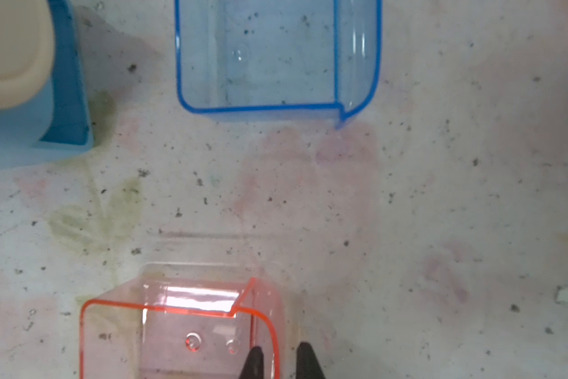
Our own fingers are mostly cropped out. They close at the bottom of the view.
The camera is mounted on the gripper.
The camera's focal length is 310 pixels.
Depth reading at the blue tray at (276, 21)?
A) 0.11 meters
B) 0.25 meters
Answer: A
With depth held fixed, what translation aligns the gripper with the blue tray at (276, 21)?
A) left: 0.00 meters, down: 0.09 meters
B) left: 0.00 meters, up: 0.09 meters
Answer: B
